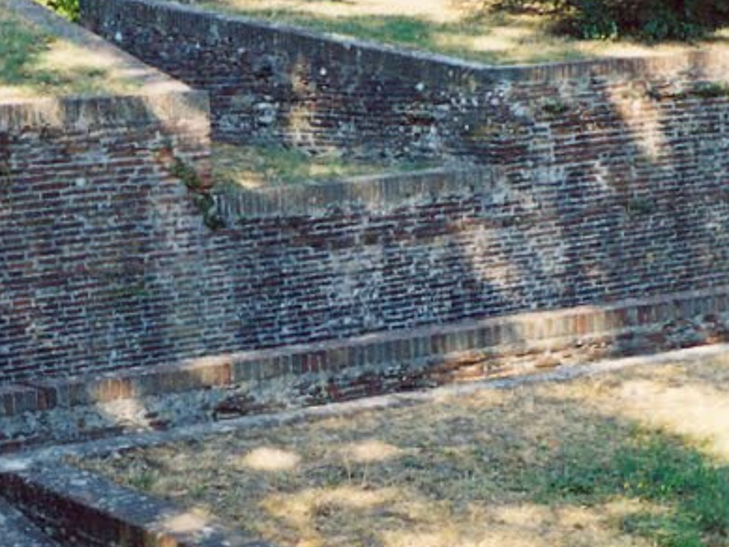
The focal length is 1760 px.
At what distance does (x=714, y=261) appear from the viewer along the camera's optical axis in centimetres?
1520

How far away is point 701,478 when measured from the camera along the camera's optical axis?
7867mm

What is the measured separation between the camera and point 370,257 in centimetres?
1322

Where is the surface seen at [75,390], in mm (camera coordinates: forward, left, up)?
(10349, 1718, -695)

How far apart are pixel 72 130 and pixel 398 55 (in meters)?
3.82

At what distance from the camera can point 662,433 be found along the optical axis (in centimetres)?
874

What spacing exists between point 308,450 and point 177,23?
9383mm

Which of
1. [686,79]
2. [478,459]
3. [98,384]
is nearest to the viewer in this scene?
[478,459]

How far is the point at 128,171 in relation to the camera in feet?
40.2

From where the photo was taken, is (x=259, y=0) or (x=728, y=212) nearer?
(x=728, y=212)

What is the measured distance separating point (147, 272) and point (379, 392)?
78.1 inches

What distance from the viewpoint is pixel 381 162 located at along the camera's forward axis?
14836mm

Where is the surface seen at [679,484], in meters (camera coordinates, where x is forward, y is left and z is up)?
(7.82, -1.38, -0.93)

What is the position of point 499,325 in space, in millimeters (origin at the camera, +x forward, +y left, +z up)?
(11909, -902, -350)

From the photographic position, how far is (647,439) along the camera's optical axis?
8626 millimetres

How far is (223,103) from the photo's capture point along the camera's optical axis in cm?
1655

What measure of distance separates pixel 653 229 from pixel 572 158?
1012 mm

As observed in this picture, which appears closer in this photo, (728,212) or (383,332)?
(383,332)

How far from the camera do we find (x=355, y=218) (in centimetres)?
1308

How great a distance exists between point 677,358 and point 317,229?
349 centimetres

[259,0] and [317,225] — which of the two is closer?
[317,225]

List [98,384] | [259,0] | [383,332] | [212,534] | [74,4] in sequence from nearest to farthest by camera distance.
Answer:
1. [212,534]
2. [98,384]
3. [383,332]
4. [259,0]
5. [74,4]

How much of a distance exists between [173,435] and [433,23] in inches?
370
